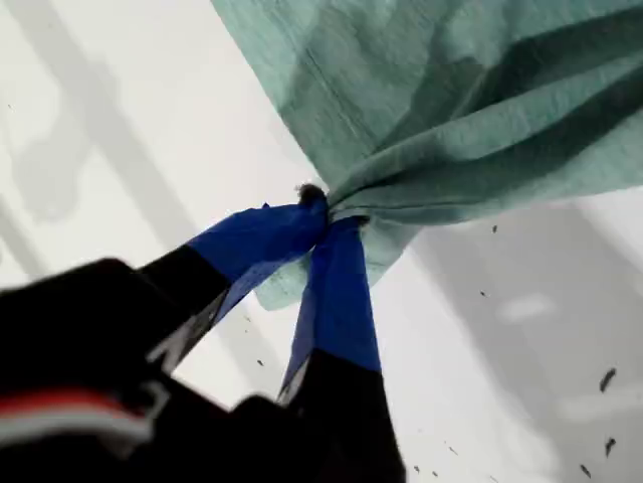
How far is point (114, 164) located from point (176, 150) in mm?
47

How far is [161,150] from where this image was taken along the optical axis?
23.0cm

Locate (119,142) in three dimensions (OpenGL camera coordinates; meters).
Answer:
(-0.097, 0.048, -0.241)

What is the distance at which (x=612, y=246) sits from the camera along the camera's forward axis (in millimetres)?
154

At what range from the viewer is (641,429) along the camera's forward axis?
0.180 m

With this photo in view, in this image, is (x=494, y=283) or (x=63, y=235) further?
(x=63, y=235)

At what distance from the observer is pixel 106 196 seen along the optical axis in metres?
0.269

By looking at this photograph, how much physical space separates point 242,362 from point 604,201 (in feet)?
0.672

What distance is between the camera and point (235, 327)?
10.68 inches

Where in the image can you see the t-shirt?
[451, 111]

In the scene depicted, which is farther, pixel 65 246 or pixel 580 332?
pixel 65 246

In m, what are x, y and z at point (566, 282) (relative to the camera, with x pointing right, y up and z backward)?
(0.082, -0.013, -0.165)

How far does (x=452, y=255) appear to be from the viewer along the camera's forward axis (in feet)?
0.598

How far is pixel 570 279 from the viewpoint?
16.4 cm

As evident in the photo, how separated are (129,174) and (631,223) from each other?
217 mm

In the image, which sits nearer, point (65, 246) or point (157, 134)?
point (157, 134)

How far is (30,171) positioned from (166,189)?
110 millimetres

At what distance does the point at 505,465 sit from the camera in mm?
223
